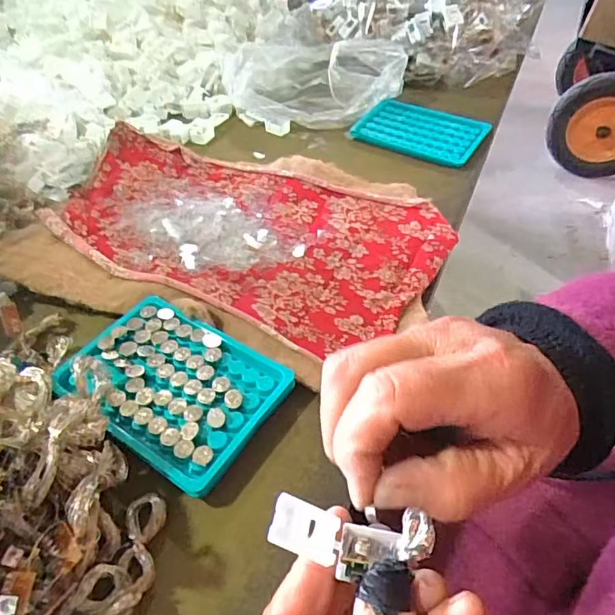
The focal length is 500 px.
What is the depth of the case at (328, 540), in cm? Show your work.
Opposite edges: (272, 513), (393, 556)
Physical size ≈ 5.1 cm
Apparent size = √((393 − 272)² + (556 − 513)²) = 128 px
Distance = focal length × physical size ÷ apparent size = 500 × 5.1 ÷ 128 = 19.9 cm
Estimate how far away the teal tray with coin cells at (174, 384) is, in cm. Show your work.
Opposite edges: (100, 332), (246, 445)
Physical size ≈ 11.9 cm
Apparent size = √((246 − 100)² + (445 − 332)²) = 185 px
Distance = focal length × physical size ÷ apparent size = 500 × 11.9 ÷ 185 = 32.2 cm
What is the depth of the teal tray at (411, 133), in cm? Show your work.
Opposite edges: (360, 118), (478, 147)
Physical size ≈ 13.5 cm
Apparent size = √((478 − 360)² + (147 − 118)²) = 122 px
Distance = focal length × physical size ÷ apparent size = 500 × 13.5 ÷ 122 = 55.3 cm
